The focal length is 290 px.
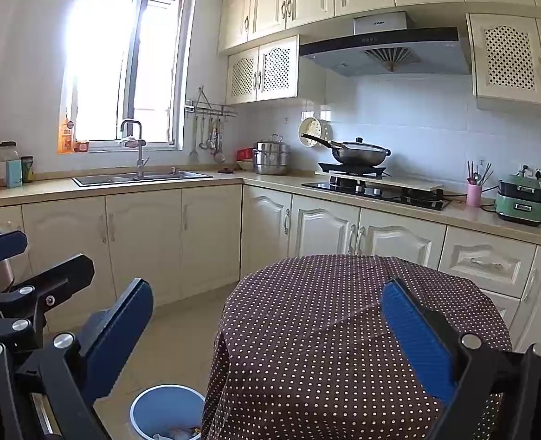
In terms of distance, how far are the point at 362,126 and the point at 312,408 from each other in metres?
1.773

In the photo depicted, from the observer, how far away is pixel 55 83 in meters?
1.267

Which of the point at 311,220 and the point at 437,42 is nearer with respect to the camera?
the point at 437,42

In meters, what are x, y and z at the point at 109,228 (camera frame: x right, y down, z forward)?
(-0.781, 0.054, 1.238)

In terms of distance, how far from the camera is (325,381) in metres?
0.329

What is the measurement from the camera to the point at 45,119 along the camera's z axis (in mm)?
1277

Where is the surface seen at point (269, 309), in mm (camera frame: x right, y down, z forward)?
(-2, 163, 504)

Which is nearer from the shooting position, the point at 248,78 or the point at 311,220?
the point at 311,220

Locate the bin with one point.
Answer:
[165, 423]

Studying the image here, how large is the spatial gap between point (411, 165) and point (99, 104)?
6.789ft

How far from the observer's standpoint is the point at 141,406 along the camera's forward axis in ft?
2.261

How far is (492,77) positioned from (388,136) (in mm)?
803

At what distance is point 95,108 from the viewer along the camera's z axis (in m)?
1.578

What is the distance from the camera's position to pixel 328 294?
570 millimetres

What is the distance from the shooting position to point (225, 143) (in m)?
2.307

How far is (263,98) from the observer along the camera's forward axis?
1.928m

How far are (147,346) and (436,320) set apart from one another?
151.9 centimetres

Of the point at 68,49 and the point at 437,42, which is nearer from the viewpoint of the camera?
the point at 437,42
